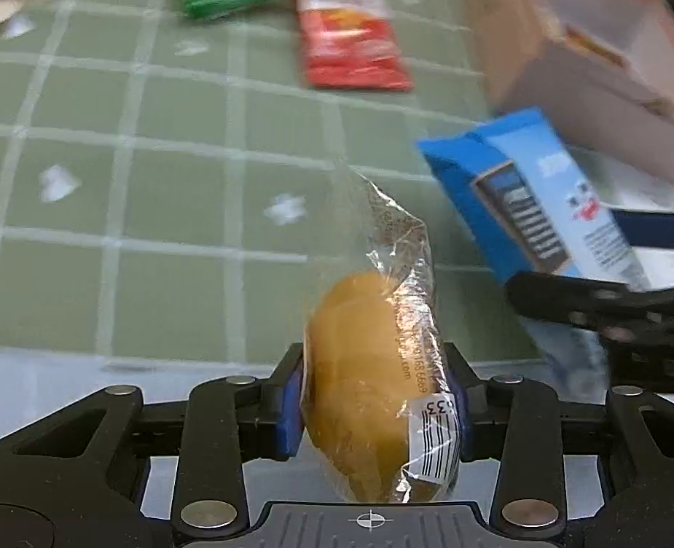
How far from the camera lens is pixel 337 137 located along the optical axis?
26.8cm

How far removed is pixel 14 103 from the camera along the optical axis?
21.1 centimetres

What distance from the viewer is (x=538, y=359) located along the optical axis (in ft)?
0.824

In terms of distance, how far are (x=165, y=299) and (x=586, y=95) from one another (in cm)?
27.5

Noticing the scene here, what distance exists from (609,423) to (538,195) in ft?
0.510

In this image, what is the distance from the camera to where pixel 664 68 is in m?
0.401

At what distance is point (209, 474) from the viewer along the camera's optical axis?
0.073 metres

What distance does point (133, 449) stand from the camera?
0.287ft

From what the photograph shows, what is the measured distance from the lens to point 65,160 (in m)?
0.210

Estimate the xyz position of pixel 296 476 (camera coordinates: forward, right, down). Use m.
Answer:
(0.190, -0.015, 0.074)

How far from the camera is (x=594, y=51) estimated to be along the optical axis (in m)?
0.423

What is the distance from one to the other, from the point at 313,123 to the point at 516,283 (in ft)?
0.431

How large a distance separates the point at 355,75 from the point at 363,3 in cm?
5.9

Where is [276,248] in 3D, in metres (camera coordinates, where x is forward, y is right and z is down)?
(0.229, -0.026, -0.011)

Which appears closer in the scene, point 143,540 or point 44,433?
point 143,540

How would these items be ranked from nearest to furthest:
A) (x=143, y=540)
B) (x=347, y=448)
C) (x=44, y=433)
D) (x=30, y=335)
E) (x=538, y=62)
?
1. (x=143, y=540)
2. (x=44, y=433)
3. (x=347, y=448)
4. (x=30, y=335)
5. (x=538, y=62)

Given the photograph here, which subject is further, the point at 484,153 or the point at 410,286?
the point at 484,153

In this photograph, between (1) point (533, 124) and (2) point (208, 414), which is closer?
(2) point (208, 414)

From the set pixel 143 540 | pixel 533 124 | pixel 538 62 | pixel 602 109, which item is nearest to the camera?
pixel 143 540

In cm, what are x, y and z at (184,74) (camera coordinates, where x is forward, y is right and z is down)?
(25.3, -7.8, -9.8)

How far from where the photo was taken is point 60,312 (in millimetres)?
185

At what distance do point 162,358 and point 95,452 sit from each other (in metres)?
0.120

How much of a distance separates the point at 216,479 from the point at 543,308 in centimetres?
15.0
